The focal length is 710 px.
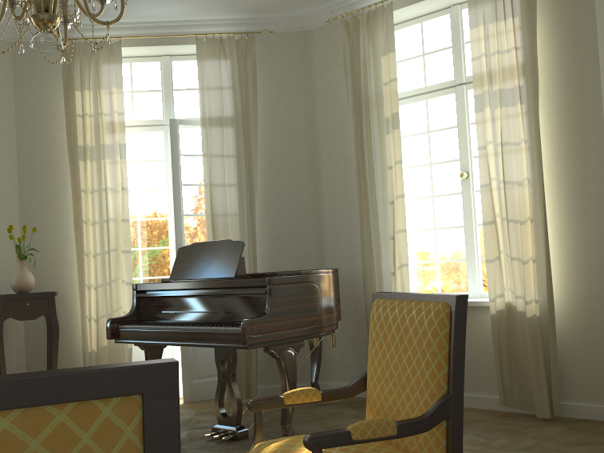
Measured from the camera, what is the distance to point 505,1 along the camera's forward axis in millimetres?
5348

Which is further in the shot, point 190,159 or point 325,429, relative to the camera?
point 190,159

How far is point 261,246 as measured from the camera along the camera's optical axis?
22.1 feet

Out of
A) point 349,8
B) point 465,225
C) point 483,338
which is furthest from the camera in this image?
point 349,8

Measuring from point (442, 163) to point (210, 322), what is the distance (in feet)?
8.66

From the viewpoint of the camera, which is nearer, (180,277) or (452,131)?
(180,277)

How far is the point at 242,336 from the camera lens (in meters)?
4.29

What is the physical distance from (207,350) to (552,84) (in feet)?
12.6

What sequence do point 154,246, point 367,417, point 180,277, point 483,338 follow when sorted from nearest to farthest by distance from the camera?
point 367,417 < point 180,277 < point 483,338 < point 154,246

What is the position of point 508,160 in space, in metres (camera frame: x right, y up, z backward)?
(1.55, 0.49, -5.33)

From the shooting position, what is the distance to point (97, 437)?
3.16 ft

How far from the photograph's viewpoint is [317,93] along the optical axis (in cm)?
679

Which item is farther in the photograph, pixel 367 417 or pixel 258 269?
pixel 258 269

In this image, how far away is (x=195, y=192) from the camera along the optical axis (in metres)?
6.83

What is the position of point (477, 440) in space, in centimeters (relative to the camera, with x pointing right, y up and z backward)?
(116, -141, -466)

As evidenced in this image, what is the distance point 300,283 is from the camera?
184 inches

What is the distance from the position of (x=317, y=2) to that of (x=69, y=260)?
3307 millimetres

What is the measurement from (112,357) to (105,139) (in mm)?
2010

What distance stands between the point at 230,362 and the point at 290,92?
9.51 ft

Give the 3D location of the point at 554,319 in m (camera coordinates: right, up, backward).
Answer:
(1.83, -0.67, -5.14)

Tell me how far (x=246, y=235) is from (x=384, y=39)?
2.14m

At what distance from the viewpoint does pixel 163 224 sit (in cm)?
700

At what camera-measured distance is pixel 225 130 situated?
6.61 m
